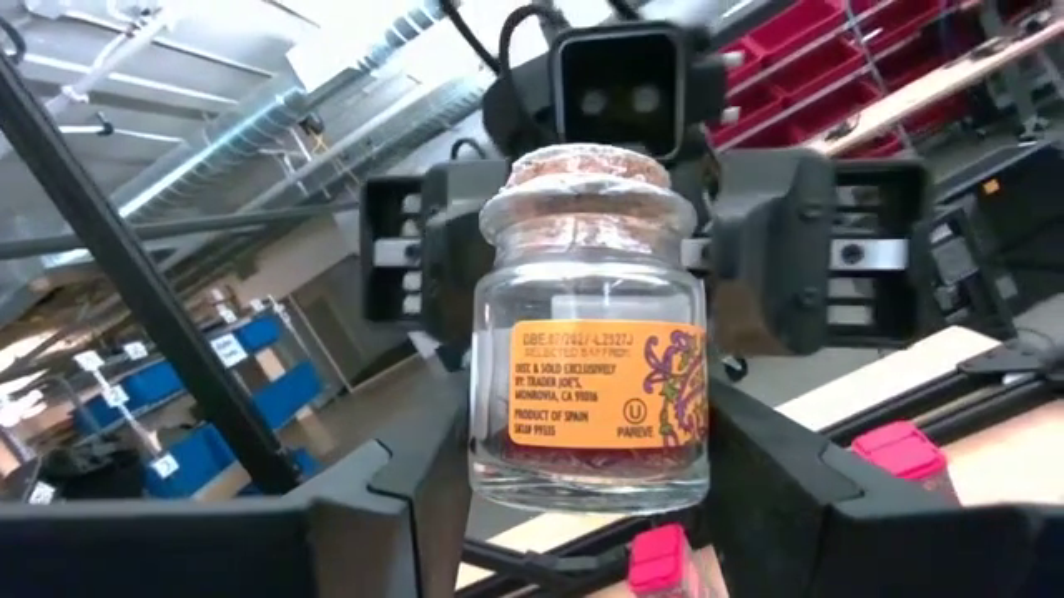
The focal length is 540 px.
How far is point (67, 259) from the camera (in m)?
3.420
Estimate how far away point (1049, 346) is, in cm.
49.7
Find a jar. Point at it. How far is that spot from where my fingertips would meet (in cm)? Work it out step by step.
Where the fingertips would meet: at (585, 390), depth ≈ 10.9 cm
Jar: at (589, 424), depth ≈ 7.8 cm
Forward = object depth - fingertip depth = 7.8 - 10.9 = -3.1 cm
Right of the fingertips ≈ -0.2 cm
Down from the fingertips ≈ 0.0 cm
Total distance = √(forward² + right² + down²) = √((-3.1)² + (-0.2)² + 0.0²) = 3.1 cm
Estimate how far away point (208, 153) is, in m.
3.801
